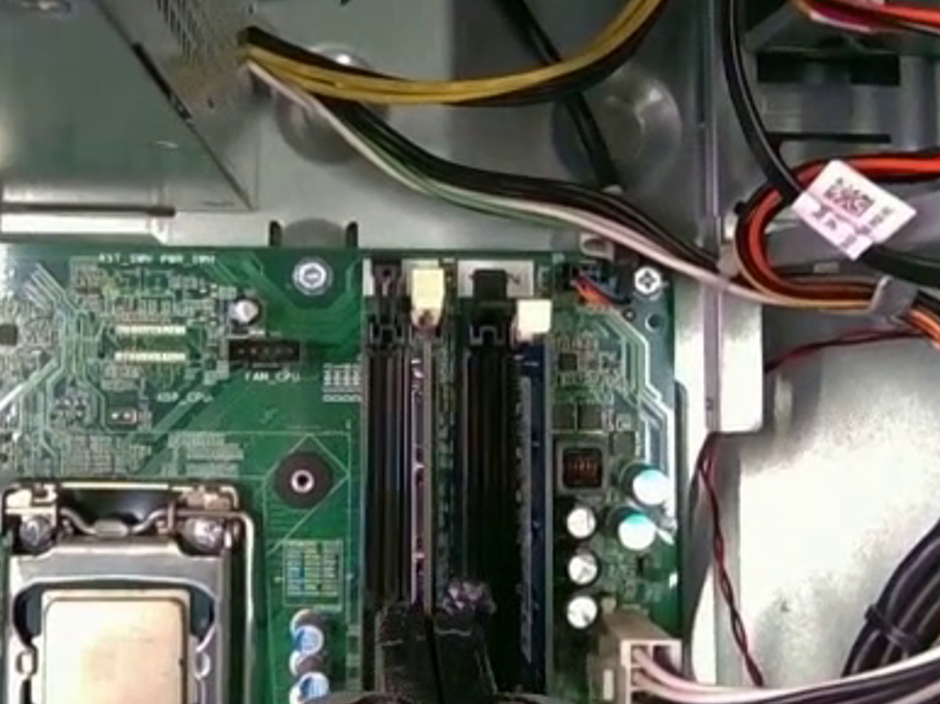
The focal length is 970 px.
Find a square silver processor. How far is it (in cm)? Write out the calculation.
Pixel: (110, 683)
Opposite edges: (37, 671), (188, 671)
Span in pixels = 188 - 37 = 151 px
Actual span: about 3.1 cm
Depth = focal length * actual span / span in pixels = 970 * 3.1 / 151 = 19.9 cm
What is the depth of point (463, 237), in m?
0.218
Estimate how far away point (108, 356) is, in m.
0.207
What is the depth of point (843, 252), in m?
0.154
